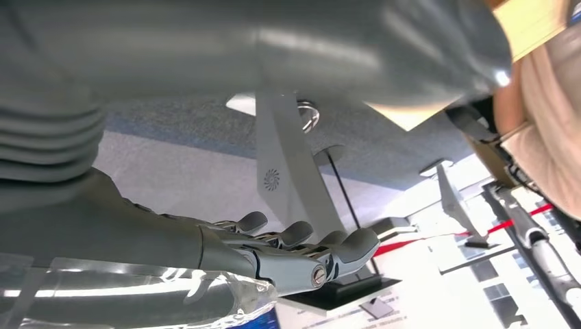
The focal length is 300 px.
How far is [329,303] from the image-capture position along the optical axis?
87.1 centimetres

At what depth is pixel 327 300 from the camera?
89.9 cm

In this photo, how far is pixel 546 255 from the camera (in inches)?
57.67

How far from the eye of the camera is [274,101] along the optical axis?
1356 millimetres

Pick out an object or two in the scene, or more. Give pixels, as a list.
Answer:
- grey display stand [288, 172]

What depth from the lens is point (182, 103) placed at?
152.7 centimetres

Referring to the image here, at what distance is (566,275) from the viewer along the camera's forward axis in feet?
4.636

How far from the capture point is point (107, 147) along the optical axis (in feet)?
5.742

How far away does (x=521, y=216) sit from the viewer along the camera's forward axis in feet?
5.059
